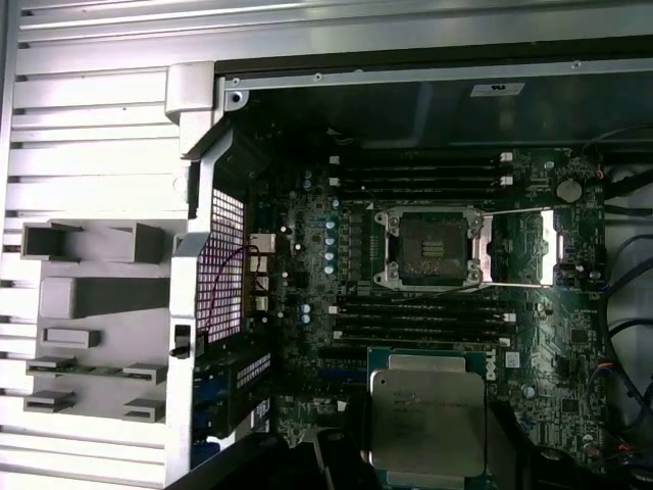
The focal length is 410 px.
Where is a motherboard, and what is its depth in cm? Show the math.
Position in the image: (463, 257)
Edges: (252, 306), (596, 306)
Size in pixels = 596 - 252 = 344 px
True size ~ 28.6 cm
Depth = focal length * true size / size in pixels = 410 * 28.6 / 344 = 34.1 cm
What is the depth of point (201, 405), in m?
0.26
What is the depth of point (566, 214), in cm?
33.3
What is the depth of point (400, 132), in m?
0.33
